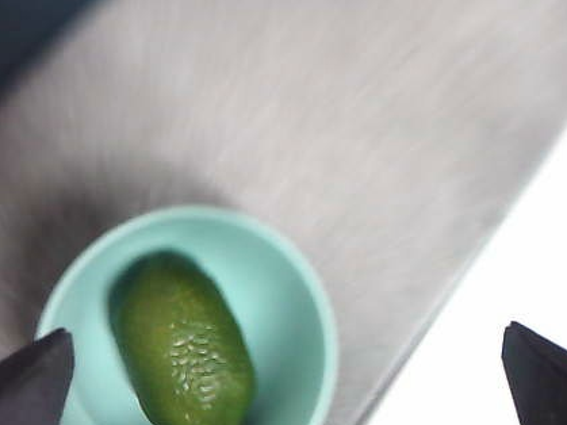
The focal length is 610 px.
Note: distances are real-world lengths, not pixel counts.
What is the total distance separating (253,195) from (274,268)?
0.057 m

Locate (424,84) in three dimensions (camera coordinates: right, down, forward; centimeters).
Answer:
(8.2, -7.5, 35.5)

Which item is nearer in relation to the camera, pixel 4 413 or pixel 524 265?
pixel 4 413

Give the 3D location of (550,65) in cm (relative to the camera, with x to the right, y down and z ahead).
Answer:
(16.7, -9.2, 38.2)

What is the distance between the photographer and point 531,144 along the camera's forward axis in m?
0.370

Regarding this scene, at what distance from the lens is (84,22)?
0.306m

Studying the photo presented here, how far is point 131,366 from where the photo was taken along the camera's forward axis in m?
0.263

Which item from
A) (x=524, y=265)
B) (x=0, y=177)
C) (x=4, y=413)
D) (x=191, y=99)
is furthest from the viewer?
(x=524, y=265)

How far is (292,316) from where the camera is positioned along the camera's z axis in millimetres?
279

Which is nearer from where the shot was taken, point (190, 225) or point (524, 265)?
point (190, 225)

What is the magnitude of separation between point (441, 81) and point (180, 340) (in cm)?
21.4

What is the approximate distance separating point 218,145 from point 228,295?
0.078m

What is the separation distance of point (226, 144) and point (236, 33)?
6.2cm

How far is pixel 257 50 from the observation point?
330mm

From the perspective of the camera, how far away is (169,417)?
0.257 meters

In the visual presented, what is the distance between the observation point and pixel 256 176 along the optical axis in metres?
0.321

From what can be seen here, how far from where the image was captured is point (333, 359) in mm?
264

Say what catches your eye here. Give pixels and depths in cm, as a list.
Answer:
- bowl [294,317]: 27.9 cm
- avocado [183,348]: 25.8 cm
